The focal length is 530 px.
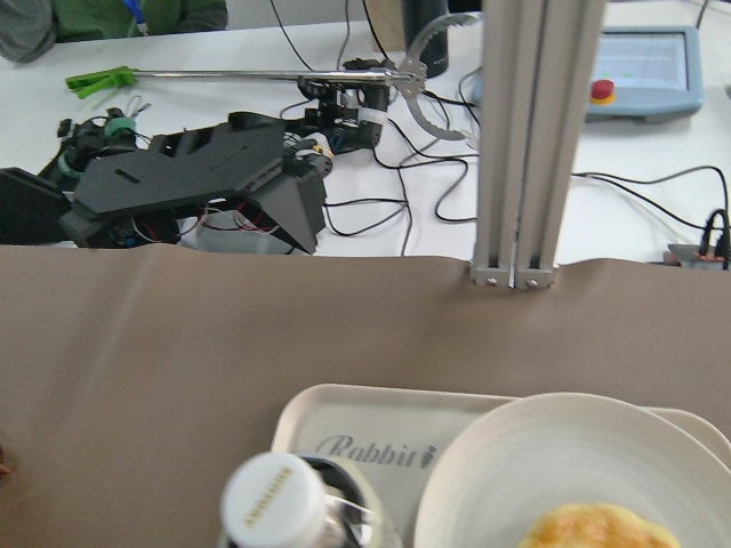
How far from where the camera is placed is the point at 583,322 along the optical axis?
1.376 ft

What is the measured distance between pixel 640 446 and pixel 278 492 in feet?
0.815

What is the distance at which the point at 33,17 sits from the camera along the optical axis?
1.121 m

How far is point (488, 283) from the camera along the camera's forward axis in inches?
17.71

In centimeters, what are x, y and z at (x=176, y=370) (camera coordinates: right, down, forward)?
(-16.4, 8.5, 45.6)

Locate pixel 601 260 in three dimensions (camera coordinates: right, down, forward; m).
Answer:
(0.198, -0.010, 0.446)

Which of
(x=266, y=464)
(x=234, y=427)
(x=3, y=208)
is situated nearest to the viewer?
(x=266, y=464)

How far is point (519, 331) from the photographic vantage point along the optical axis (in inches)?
16.68

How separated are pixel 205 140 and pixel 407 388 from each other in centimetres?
42.4

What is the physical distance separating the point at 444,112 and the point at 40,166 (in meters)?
0.677

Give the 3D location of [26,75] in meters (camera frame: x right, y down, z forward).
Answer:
(-0.724, -0.419, 1.120)

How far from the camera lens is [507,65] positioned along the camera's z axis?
0.306 m

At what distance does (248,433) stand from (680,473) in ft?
0.978

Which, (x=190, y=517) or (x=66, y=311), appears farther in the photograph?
(x=66, y=311)

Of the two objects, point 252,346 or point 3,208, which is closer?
point 252,346

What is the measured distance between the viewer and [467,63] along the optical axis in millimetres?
879

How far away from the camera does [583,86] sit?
0.303m

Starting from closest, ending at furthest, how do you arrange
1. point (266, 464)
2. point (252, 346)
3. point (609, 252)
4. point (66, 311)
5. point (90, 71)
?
point (266, 464) < point (252, 346) < point (66, 311) < point (609, 252) < point (90, 71)

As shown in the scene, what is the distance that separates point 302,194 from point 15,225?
386mm

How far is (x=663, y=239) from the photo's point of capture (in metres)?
0.588

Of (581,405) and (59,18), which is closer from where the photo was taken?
(581,405)

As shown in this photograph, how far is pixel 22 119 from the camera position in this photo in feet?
3.289

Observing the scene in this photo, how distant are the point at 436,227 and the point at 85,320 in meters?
0.401
